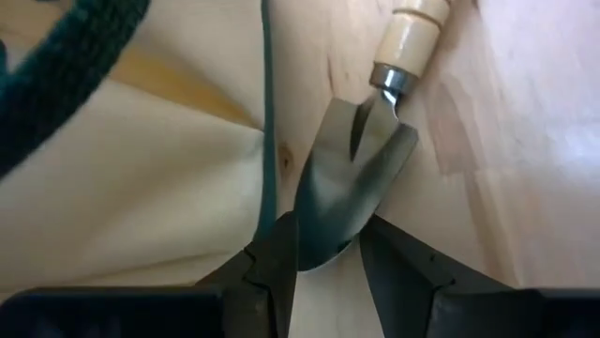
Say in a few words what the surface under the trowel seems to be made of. Light-coloured wood
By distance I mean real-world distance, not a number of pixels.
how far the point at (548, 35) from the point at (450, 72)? About 2.5 cm apart.
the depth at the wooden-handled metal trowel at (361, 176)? Close to 10.1 cm.
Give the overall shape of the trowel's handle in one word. Cylindrical
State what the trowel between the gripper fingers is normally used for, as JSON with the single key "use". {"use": "digging and moving soil"}
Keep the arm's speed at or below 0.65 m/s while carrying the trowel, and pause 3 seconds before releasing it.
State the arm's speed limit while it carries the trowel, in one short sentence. The arm's speed limit is 0.65 m/s.
